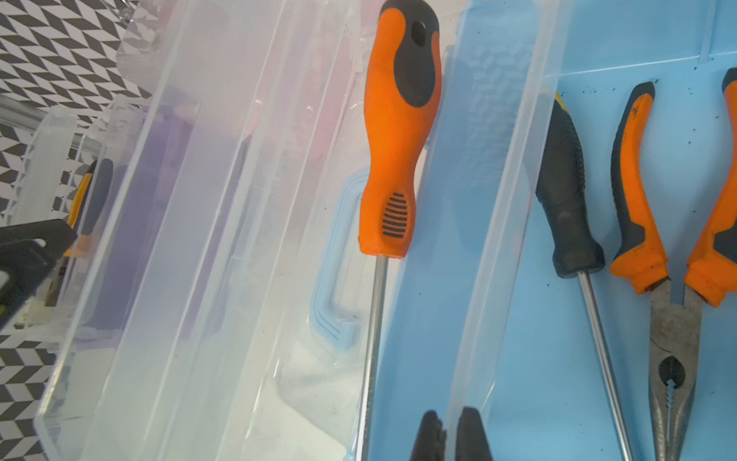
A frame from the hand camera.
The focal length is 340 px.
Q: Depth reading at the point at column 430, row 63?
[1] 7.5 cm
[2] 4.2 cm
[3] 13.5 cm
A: [3]
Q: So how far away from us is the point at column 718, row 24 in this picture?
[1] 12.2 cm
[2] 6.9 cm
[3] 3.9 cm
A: [1]
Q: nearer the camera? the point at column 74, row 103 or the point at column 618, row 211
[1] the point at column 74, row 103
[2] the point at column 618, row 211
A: [2]
